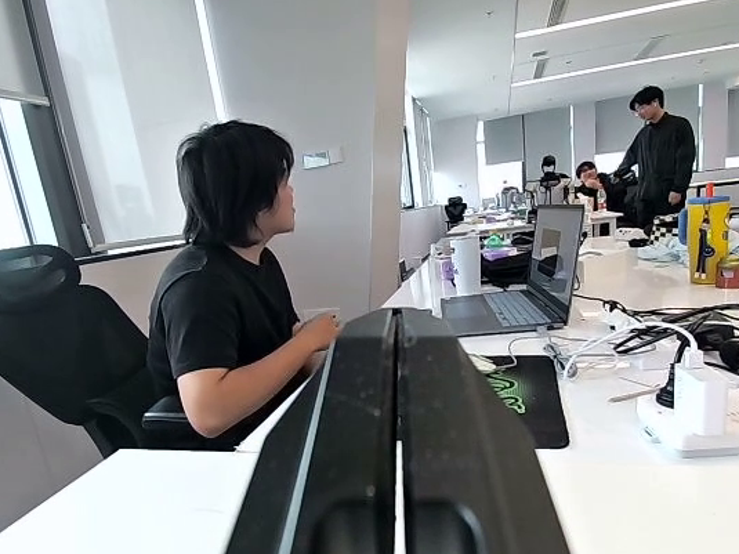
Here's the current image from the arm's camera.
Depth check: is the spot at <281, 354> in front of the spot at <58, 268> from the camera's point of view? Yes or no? yes
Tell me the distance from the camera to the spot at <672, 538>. Estimated at 30cm.
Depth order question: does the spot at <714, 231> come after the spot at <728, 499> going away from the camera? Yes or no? yes
